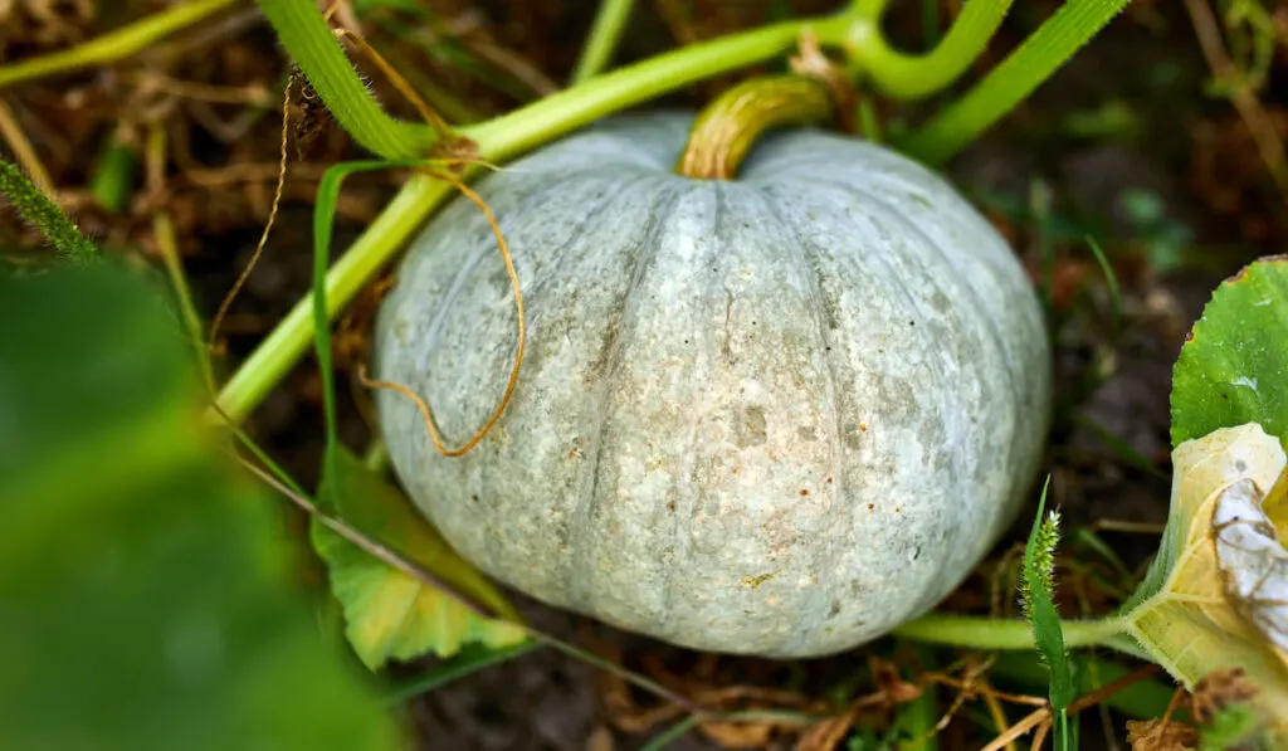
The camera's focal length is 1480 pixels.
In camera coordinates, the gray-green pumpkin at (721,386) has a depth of 48 centimeters.
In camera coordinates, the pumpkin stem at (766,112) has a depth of 58 centimeters.
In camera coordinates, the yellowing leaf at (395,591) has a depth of 54 centimeters.
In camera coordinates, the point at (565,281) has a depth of 50 centimeters.
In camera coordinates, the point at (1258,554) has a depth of 45 centimeters.
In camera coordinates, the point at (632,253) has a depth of 50 centimeters.
